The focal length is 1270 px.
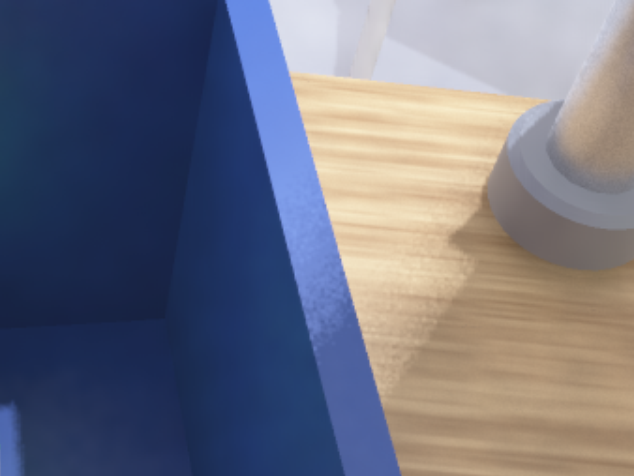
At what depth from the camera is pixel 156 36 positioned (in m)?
0.378

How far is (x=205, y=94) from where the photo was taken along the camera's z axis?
0.397 meters

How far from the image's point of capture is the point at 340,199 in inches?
21.86

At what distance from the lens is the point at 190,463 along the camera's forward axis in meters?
0.455

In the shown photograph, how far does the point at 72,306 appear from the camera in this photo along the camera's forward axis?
0.475 metres
